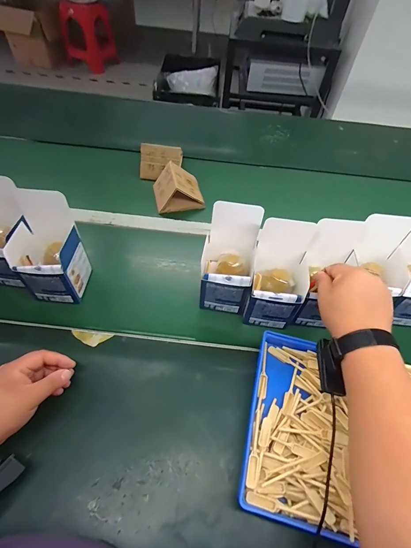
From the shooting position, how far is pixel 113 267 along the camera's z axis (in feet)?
2.144

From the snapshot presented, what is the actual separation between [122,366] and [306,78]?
220.5cm

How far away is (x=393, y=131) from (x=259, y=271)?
86.3 cm

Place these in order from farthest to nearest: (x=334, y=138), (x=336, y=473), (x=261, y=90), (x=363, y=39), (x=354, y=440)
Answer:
(x=261, y=90)
(x=363, y=39)
(x=334, y=138)
(x=336, y=473)
(x=354, y=440)

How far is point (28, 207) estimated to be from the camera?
0.494 m

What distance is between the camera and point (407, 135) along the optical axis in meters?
0.956

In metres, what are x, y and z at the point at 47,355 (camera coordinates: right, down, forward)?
(-0.221, 0.114, 0.403)

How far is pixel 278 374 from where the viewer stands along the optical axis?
46.1cm

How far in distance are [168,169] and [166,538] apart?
2.165ft

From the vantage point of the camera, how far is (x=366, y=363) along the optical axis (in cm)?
32.1

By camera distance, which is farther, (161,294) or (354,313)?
(161,294)

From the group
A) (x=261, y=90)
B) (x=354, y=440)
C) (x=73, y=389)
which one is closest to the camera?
(x=354, y=440)

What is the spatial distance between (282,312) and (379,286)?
0.152 m

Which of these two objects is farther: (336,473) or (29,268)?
(29,268)

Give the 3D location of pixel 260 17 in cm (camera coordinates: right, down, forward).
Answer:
(34.3, -158.6, 177.8)

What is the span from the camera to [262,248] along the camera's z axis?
47.0 centimetres

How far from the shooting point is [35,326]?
1.587ft

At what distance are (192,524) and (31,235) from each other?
0.492 metres

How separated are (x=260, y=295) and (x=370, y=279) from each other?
6.03 inches

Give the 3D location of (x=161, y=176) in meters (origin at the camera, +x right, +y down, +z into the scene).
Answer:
(-0.107, -0.240, 0.709)

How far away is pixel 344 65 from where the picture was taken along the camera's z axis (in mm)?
1816

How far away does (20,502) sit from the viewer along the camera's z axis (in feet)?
1.161

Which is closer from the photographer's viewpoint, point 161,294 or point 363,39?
point 161,294
